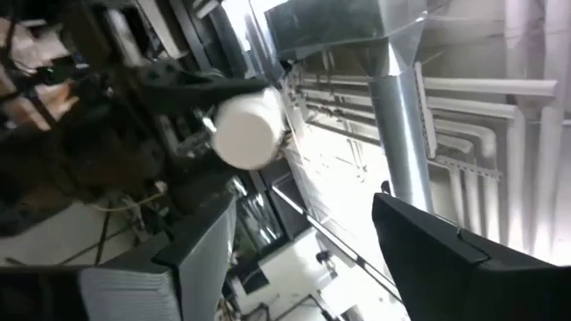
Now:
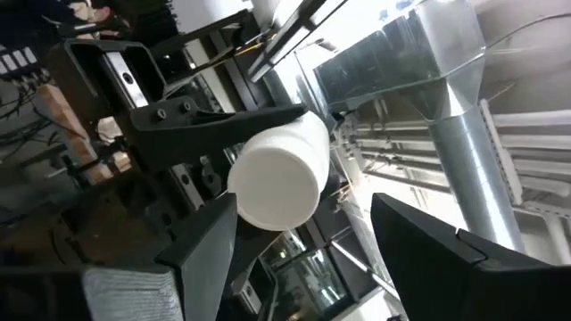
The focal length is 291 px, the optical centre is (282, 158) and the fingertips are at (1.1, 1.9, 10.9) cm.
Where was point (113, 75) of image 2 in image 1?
[113, 30]
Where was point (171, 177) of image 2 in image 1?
[155, 122]
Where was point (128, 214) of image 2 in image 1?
[124, 147]
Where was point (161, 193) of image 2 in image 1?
[150, 133]
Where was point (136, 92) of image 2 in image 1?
[130, 46]
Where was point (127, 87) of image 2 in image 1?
[123, 41]
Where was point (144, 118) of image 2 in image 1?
[146, 74]
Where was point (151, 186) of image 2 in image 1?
[141, 127]
